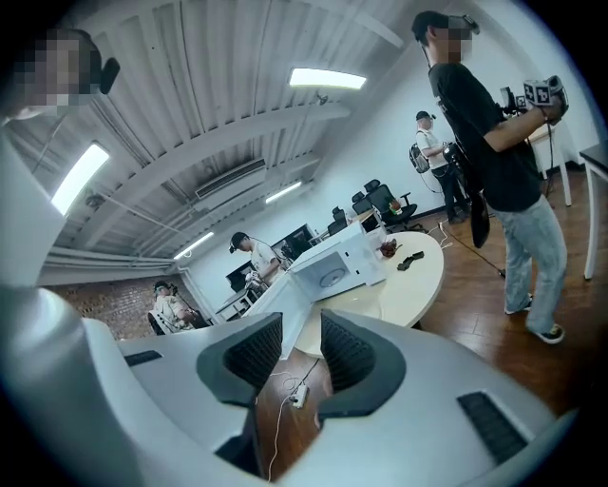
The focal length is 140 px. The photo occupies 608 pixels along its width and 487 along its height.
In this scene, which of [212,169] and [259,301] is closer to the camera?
[259,301]

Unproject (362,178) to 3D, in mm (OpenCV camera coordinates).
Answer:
(1436, -1519, 3106)

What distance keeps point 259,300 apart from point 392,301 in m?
0.506

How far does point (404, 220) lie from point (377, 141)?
5.404 ft

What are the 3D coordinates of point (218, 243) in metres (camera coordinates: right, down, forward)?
(-2.553, 0.053, 4.009)

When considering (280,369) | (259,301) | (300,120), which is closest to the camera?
(259,301)

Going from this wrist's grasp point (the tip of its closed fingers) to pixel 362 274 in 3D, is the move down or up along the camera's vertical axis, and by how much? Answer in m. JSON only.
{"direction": "down", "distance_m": 0.091}

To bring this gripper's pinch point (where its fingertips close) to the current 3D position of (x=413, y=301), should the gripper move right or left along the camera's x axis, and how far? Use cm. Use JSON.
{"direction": "right", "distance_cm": 37.5}

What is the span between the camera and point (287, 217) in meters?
4.508

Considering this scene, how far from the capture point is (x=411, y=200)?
2406 millimetres

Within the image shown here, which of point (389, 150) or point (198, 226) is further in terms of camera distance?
point (198, 226)

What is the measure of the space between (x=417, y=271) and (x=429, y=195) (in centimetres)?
263.2

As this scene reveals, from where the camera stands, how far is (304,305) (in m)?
0.729

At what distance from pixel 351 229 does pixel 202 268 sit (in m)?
4.597

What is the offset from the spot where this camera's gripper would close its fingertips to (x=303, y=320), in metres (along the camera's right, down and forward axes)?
(0.014, 0.332, 0.554)

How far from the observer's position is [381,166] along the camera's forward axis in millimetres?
2554

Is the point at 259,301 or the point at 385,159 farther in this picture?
the point at 385,159

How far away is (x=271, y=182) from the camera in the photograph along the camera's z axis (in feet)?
12.065

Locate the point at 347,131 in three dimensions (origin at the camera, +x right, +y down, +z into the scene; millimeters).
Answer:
(1007, -2461, 2660)

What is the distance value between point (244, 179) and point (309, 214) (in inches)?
97.53

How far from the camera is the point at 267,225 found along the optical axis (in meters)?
4.346

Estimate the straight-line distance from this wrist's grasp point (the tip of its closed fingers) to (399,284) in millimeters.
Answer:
570

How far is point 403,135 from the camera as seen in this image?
1840 millimetres

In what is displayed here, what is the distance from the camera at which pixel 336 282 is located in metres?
0.791

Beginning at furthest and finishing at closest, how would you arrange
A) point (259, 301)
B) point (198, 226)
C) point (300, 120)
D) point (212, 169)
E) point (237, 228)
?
1. point (237, 228)
2. point (198, 226)
3. point (212, 169)
4. point (300, 120)
5. point (259, 301)

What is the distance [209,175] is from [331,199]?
340.2 cm

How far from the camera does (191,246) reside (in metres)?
3.211
